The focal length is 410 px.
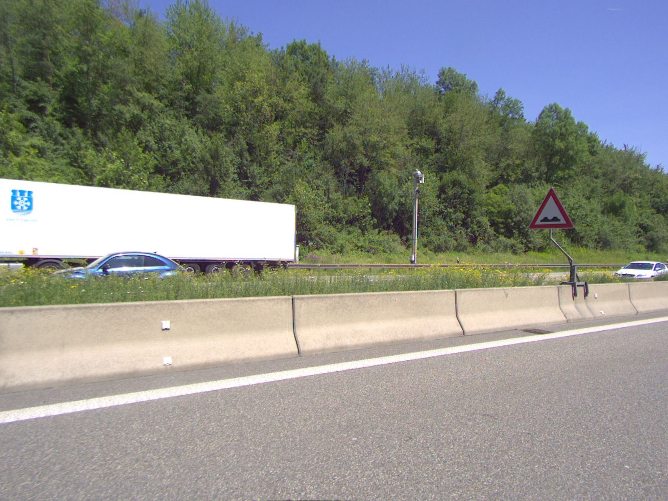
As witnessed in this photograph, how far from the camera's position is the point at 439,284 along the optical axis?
321 inches

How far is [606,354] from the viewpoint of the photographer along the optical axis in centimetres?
652

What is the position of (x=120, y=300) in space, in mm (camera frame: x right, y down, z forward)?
(-2803, 635, 5247)

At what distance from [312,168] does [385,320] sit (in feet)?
122

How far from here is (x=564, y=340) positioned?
7.48m

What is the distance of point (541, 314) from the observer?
9439 millimetres

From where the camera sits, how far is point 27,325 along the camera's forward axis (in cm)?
423

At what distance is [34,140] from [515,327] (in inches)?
1355

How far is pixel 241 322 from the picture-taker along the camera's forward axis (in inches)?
220

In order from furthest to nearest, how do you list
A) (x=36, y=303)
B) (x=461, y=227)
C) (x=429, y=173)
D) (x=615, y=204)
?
(x=615, y=204) → (x=429, y=173) → (x=461, y=227) → (x=36, y=303)

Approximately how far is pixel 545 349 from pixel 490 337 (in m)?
0.98

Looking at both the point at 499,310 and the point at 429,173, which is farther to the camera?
the point at 429,173

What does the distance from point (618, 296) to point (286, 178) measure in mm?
28141

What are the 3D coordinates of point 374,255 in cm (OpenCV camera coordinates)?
(351, 43, 3630)

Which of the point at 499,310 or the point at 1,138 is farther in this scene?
the point at 1,138

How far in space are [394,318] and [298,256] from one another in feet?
51.9

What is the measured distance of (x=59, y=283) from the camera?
532 centimetres

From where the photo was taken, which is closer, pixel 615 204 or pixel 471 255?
pixel 471 255

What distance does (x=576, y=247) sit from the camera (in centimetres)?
6124

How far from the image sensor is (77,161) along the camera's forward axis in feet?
101

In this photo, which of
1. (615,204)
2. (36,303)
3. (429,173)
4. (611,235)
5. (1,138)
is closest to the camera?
(36,303)

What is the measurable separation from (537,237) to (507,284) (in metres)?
51.5

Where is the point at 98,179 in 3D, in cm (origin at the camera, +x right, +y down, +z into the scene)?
(-1588, -457, 2693)
